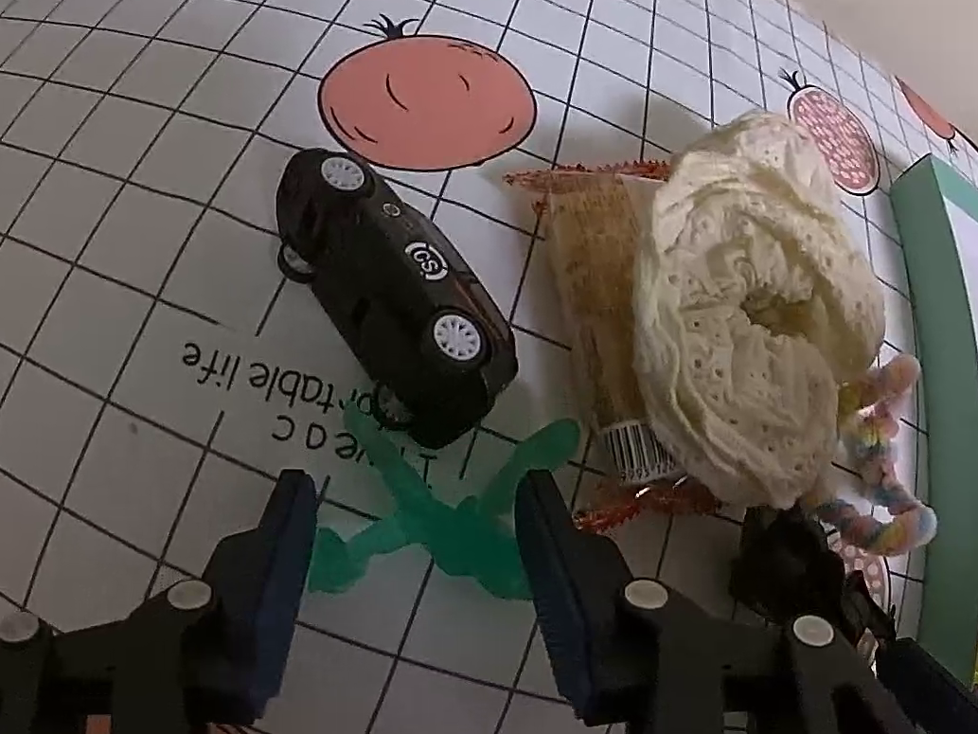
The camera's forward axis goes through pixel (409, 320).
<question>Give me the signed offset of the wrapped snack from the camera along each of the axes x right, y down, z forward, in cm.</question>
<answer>(4.5, -0.8, 13.0)</answer>
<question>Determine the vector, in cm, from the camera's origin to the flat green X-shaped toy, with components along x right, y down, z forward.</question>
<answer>(0.8, 4.3, 13.0)</answer>
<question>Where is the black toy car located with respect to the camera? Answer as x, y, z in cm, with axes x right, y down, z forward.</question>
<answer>(-0.3, -0.8, 11.8)</answer>
